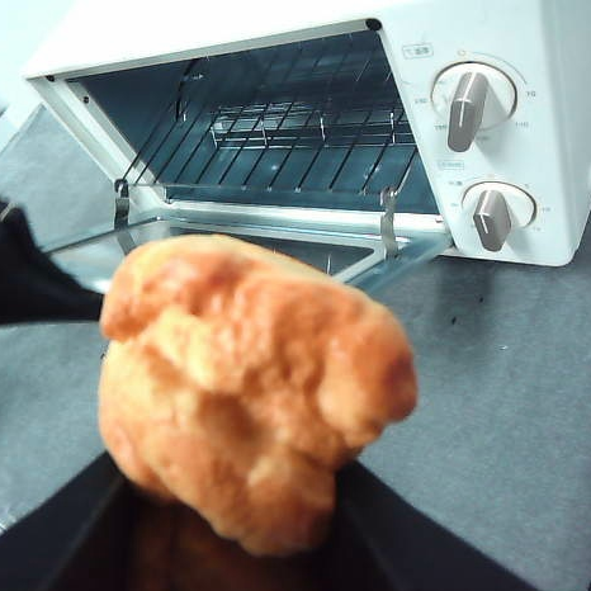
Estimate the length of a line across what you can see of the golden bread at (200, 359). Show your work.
Real span ≈ 4.4 cm
Edges: (105, 303), (356, 452)
Span in pixels = √((356 − 105)² + (452 − 303)²) = 292 px
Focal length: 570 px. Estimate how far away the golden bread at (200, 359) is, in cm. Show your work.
Depth = focal length × real span ÷ span in pixels = 570 × 4.4 ÷ 292 = 8.6 cm
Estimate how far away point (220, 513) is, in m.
0.078
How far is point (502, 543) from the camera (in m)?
0.288
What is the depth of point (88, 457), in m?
0.459
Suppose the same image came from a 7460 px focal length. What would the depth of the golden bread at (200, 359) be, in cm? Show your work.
Depth = focal length × real span ÷ span in pixels = 7460 × 4.4 ÷ 292 = 112.4 cm
